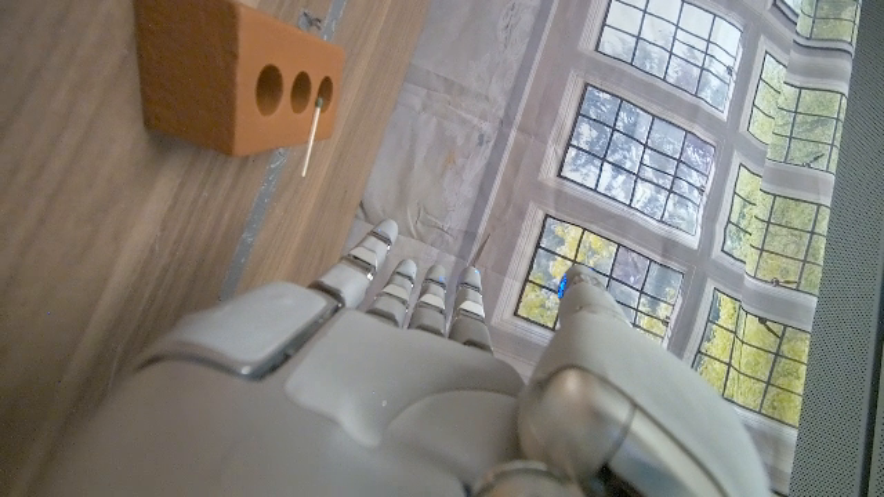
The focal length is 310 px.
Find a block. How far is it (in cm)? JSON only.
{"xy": [227, 76], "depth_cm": 12.0}
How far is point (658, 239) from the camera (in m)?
0.537
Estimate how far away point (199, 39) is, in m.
0.116
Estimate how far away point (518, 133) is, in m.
0.522
